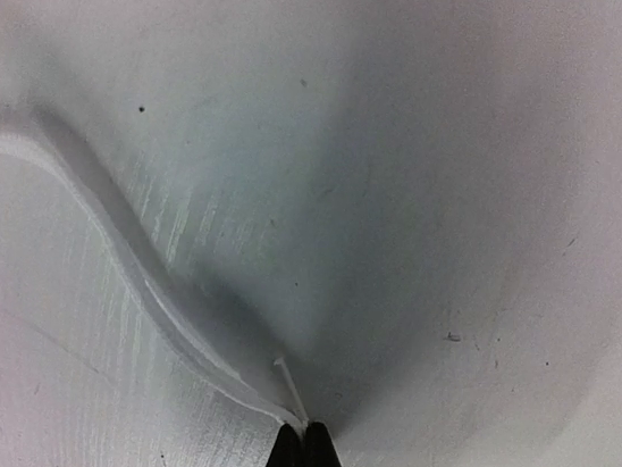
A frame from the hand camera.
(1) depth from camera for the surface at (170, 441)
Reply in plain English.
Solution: I'd estimate 9.8 centimetres.
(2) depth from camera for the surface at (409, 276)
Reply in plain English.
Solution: I'd estimate 8.2 centimetres.
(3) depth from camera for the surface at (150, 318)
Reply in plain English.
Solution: I'd estimate 8.9 centimetres.
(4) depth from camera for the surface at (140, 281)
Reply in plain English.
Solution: I'd estimate 8.7 centimetres.
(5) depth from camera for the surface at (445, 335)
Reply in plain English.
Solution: I'd estimate 8.5 centimetres.
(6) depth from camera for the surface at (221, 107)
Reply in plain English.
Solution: I'd estimate 7.7 centimetres.
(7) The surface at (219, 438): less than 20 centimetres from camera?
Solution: yep
